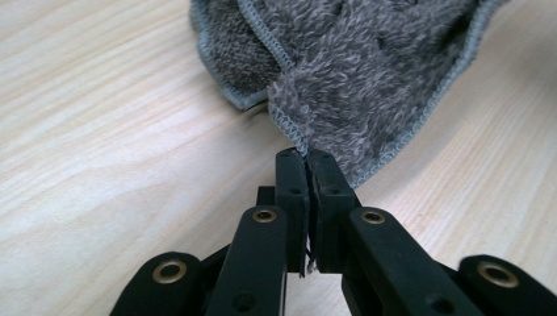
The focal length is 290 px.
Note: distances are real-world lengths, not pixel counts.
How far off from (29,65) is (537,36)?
0.362 m

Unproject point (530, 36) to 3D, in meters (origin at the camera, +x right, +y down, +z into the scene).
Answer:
(0.212, -0.103, 0.239)

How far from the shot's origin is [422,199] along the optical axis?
14.9 cm

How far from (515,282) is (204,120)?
0.423 ft

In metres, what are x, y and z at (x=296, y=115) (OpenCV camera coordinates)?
(0.006, -0.015, 0.103)

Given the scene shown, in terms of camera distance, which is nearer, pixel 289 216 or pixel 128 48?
pixel 289 216

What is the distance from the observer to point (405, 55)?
11.3 centimetres

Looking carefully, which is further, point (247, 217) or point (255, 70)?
point (255, 70)

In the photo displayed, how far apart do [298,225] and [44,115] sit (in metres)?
0.128

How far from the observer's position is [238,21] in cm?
12.3

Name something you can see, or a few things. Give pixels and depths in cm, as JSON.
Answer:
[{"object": "fluffy grey terry cloth", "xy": [368, 79], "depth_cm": 11.1}]

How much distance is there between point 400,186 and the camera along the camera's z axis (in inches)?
5.88

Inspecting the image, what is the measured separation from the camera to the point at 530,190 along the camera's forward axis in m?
0.165

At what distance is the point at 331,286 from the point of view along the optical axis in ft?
0.398

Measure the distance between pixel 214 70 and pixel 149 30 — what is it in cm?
5.7

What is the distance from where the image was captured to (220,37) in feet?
0.411

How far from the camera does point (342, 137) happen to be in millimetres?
114
